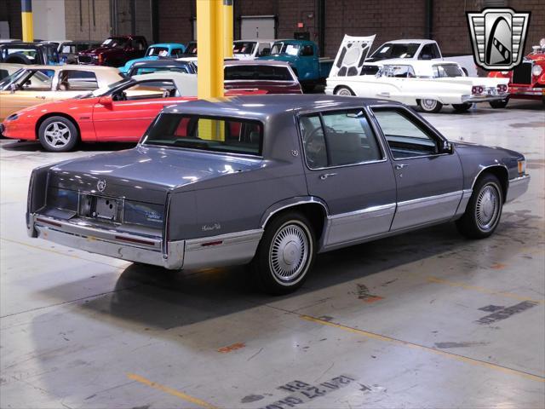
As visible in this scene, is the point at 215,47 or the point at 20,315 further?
the point at 215,47

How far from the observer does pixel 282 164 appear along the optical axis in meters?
6.21

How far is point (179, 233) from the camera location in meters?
5.50

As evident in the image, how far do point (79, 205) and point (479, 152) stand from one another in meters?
3.93

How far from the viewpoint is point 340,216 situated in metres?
6.49

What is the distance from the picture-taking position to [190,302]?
6113 mm

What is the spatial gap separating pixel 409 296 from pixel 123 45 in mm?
27242

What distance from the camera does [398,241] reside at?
800 centimetres

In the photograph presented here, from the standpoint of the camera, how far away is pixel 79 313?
5879mm

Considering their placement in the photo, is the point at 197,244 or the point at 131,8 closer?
the point at 197,244

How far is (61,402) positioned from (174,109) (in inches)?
126

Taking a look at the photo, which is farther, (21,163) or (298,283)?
(21,163)

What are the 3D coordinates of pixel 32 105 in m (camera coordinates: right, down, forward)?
(-4.52, -1.87, 15.48)

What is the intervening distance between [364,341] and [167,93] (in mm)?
9913

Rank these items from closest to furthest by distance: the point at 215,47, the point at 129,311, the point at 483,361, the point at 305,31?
the point at 483,361 < the point at 129,311 < the point at 215,47 < the point at 305,31

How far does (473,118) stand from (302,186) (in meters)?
14.4

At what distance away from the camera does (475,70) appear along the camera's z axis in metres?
26.2

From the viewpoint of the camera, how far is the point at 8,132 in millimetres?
14234

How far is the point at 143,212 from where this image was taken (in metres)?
5.70

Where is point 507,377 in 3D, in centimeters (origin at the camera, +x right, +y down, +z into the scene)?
(137, 100, 478)

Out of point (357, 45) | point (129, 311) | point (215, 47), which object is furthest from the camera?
point (357, 45)

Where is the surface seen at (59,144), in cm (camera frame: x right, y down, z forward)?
(-369, -104, 1420)

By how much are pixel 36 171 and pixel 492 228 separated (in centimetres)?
445
